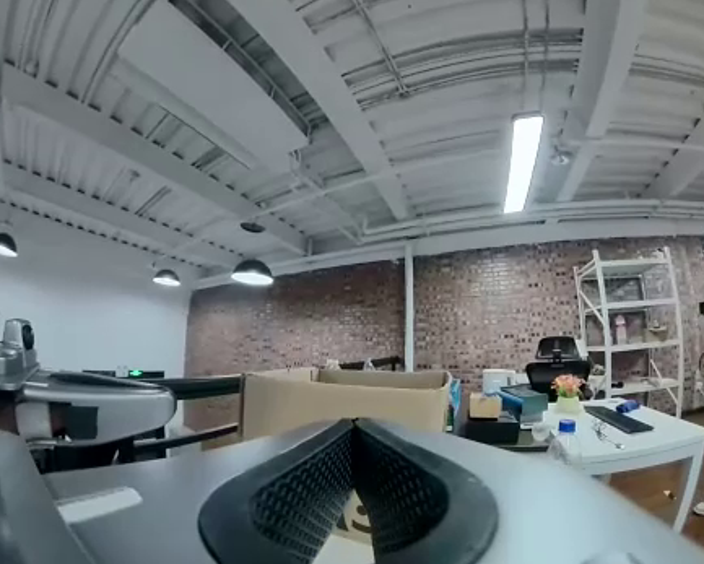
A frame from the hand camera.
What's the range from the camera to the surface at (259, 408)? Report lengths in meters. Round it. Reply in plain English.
Maybe 0.4 m.

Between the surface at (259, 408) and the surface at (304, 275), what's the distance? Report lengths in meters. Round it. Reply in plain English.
I get 3.9 m.

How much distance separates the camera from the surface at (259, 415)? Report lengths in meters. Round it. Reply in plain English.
Depth: 0.4 m.

